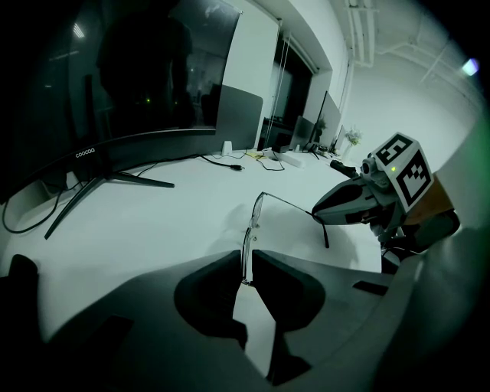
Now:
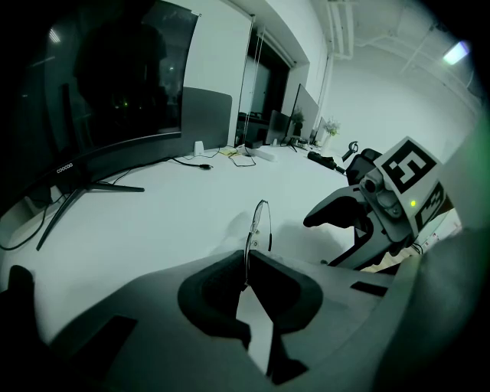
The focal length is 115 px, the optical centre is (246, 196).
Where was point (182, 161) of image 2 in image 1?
[211, 159]
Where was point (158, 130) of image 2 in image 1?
[190, 125]
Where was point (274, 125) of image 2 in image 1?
[298, 131]
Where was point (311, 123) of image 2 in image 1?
[333, 131]
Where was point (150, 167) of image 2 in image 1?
[177, 162]
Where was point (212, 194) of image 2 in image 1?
[248, 197]
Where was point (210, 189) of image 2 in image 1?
[244, 191]
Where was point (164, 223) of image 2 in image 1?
[200, 224]
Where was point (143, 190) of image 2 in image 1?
[171, 185]
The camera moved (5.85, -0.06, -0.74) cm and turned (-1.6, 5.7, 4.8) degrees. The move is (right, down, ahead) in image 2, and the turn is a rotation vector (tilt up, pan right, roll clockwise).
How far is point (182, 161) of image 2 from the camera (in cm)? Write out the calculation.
In image 1: (211, 159)
Lens distortion: too large to triangulate
Estimated depth ≈ 38.7 cm
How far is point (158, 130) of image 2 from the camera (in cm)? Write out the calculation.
In image 1: (190, 125)
Lens distortion: too large to triangulate
Estimated depth ≈ 23.2 cm
